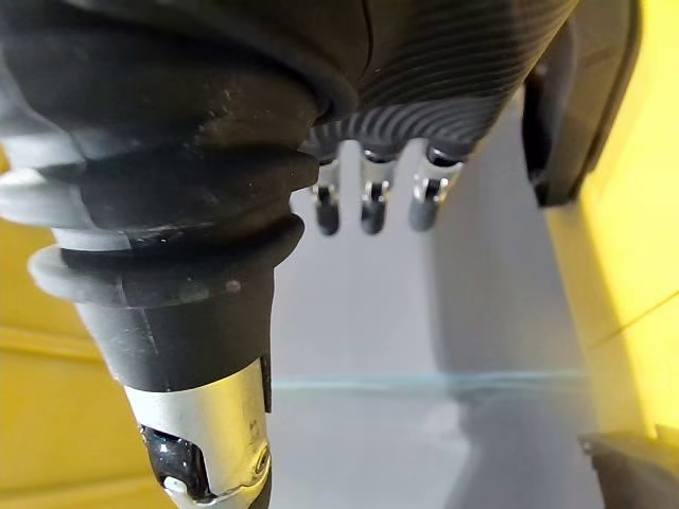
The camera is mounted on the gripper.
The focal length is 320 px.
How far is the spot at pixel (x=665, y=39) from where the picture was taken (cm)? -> From the viewpoint of this photo, the spot at pixel (x=665, y=39) is 17.5 centimeters away.
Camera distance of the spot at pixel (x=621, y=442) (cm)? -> Along the camera's viewing axis, the spot at pixel (x=621, y=442) is 16.8 centimeters out.
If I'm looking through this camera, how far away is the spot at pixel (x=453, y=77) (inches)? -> The spot at pixel (x=453, y=77) lies at roughly 3.1 inches from the camera.
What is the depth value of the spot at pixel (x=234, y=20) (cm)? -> The spot at pixel (x=234, y=20) has a depth from the camera of 4.5 centimeters.
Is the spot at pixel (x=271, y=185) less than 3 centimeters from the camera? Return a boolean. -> false
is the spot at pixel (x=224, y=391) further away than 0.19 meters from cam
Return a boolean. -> false
